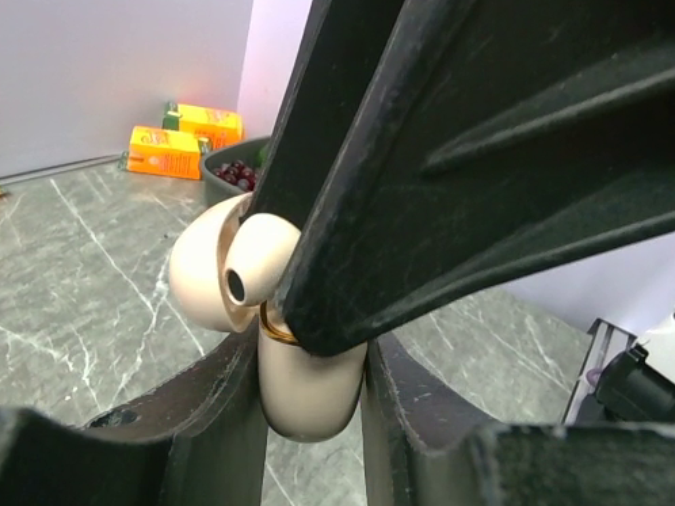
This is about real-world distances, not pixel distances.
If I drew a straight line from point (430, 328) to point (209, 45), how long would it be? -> 593 millimetres
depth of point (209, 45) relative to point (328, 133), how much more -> 764 millimetres
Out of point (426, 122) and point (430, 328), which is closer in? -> point (426, 122)
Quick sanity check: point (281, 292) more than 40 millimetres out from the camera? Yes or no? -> yes
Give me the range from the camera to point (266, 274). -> 94 millimetres
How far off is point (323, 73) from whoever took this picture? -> 112 millimetres
